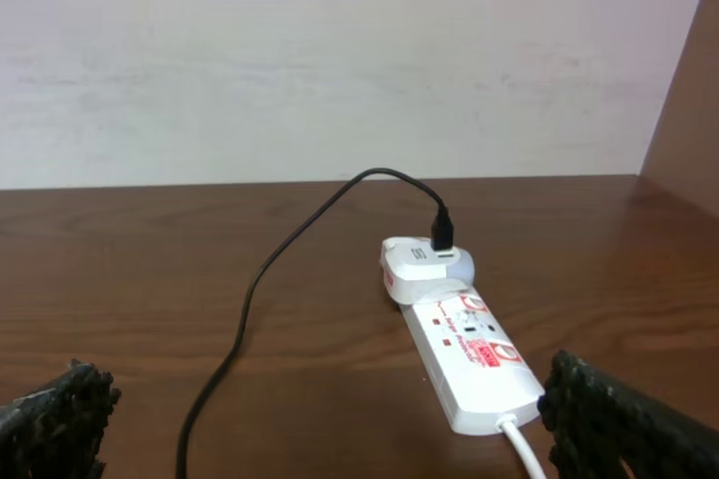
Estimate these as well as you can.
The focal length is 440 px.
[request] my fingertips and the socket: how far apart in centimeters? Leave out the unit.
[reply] 24.4
